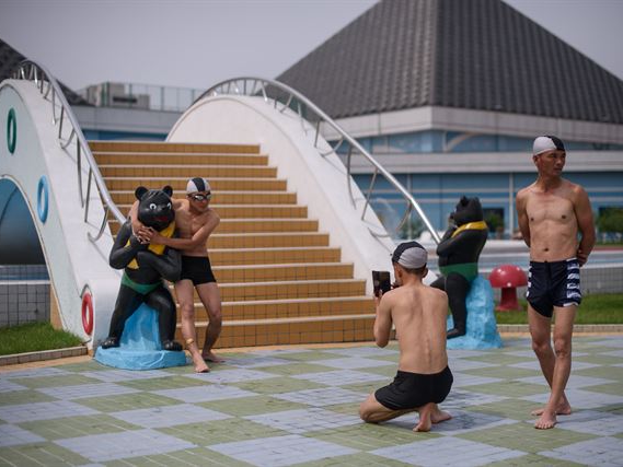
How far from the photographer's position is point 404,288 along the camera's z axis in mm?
6288

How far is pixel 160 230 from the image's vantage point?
9291 millimetres

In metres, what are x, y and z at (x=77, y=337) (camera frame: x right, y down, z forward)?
(-2.75, 1.22, 10.56)

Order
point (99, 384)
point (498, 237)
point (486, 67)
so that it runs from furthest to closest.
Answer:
point (486, 67) > point (498, 237) > point (99, 384)

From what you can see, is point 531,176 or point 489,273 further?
point 531,176

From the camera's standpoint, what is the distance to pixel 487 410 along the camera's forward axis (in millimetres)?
6894

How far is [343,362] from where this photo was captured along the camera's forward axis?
954cm

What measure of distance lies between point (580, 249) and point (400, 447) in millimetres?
2153

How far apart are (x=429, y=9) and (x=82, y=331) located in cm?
6241

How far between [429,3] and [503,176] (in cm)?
2176

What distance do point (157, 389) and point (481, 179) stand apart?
1851 inches

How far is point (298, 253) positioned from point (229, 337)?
8.18ft

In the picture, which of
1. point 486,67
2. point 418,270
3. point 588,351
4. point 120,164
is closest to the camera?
point 418,270

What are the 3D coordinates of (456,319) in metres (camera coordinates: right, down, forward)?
(1.75, 1.05, 10.83)

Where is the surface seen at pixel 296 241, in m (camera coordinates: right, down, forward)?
(-0.23, 0.11, 13.25)

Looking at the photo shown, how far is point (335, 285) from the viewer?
12192 millimetres

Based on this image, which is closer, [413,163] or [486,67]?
[413,163]

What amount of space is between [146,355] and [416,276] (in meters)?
3.79

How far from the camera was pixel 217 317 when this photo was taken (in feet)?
31.0

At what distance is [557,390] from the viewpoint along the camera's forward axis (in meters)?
6.38

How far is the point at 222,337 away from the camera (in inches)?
421

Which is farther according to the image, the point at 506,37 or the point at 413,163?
the point at 506,37

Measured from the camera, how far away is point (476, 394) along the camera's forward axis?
25.0ft
